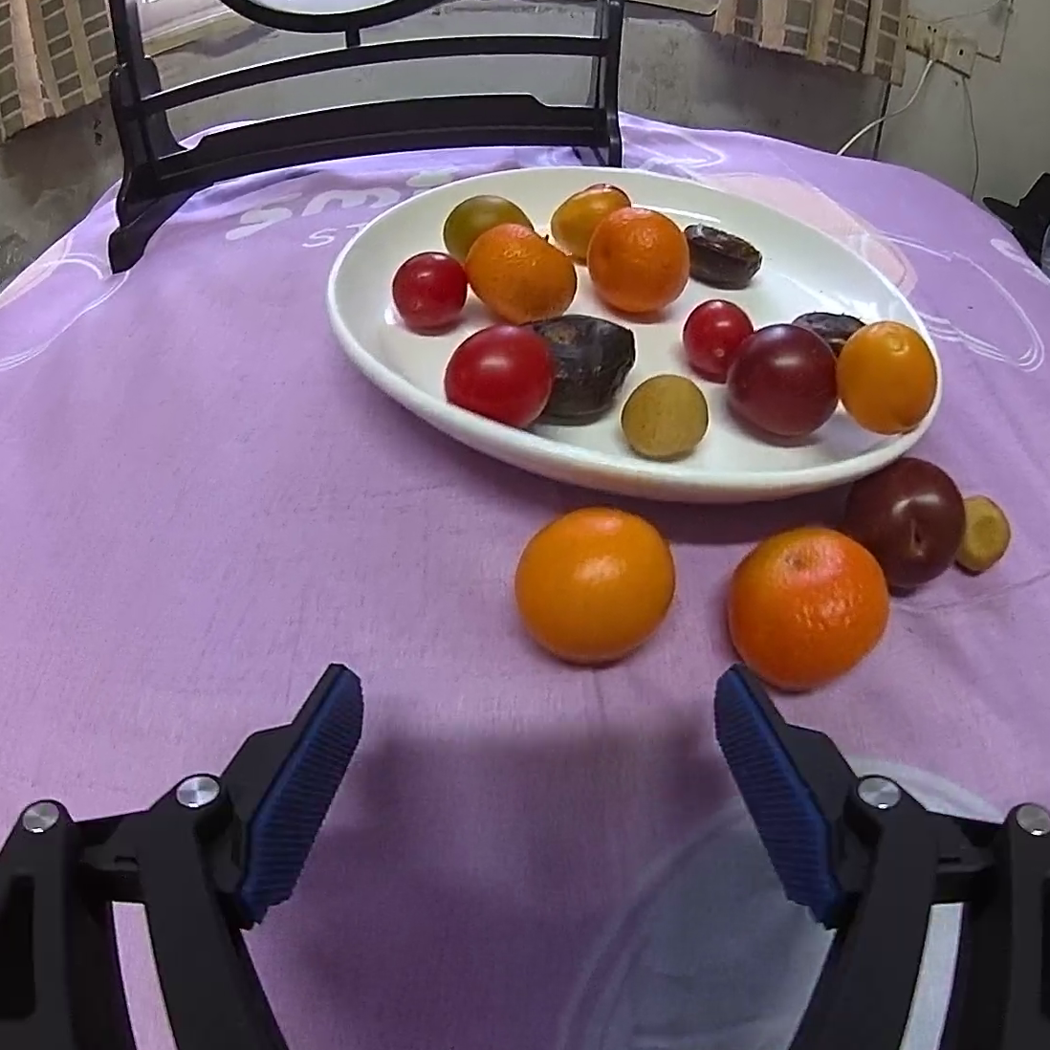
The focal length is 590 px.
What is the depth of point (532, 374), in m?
0.159
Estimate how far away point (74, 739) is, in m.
0.123
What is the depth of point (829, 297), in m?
0.259
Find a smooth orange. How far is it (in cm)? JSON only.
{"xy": [638, 251], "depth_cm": 21.6}
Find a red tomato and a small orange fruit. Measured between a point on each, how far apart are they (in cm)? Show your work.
Red tomato: at (499, 372), depth ≈ 15.5 cm
Small orange fruit: at (595, 579), depth ≈ 13.3 cm
Offset in the image plane ≈ 5.9 cm
Depth offset = 15.5 - 13.3 = 2.2 cm
Total distance = √(offset in the image plane² + depth offset²) = √(5.9² + 2.2²) = 6.3 cm
